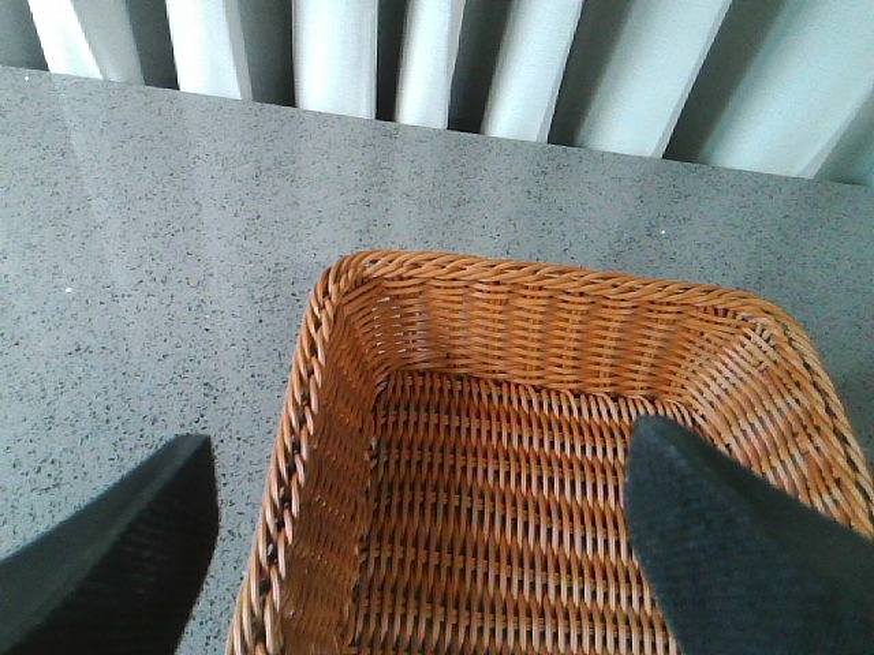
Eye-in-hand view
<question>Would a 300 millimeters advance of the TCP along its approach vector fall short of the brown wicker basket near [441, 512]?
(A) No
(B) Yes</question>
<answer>(A)</answer>
